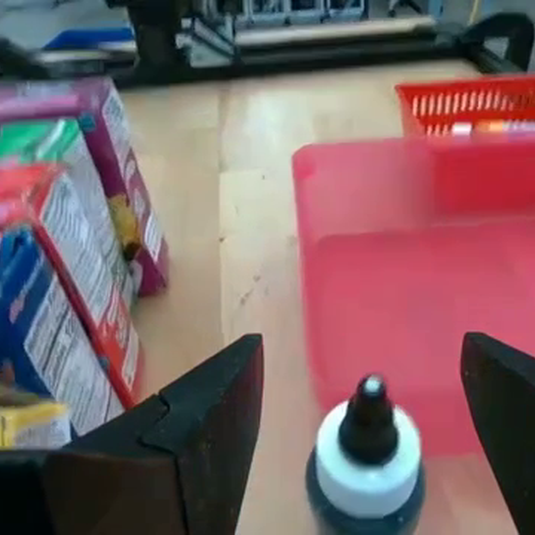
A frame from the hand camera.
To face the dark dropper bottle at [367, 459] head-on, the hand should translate 0.2 centimeters to the right and 2.8 centimeters down.
